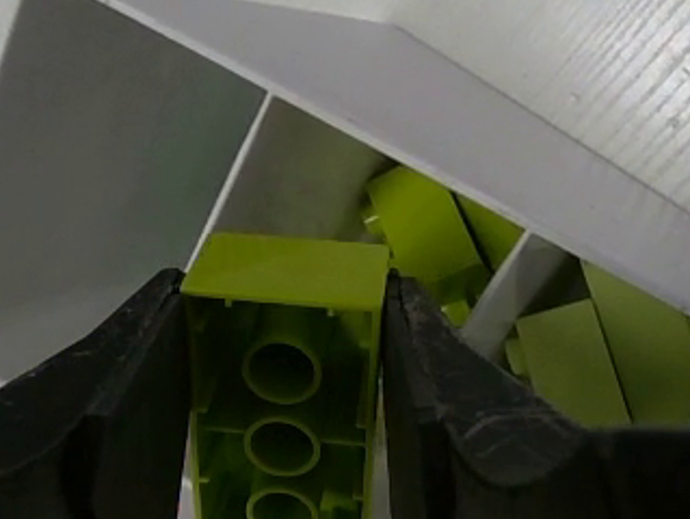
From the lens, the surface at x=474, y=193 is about 15.9 cm away.
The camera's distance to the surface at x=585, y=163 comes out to 22.3 cm.
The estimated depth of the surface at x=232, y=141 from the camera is 24.5 cm.
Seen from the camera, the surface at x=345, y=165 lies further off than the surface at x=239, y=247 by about 6.2 cm.
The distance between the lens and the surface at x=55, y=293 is 22.0 cm.
